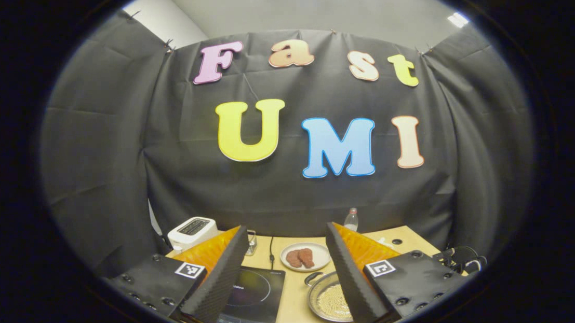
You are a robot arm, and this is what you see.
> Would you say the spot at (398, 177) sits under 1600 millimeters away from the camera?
yes
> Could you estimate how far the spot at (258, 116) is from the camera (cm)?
about 74.9 centimeters
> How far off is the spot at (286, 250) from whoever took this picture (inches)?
about 25.2 inches
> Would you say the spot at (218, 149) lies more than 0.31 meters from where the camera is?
yes
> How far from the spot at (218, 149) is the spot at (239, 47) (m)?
about 0.708 meters
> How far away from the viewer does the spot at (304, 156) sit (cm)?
about 75.1 centimeters
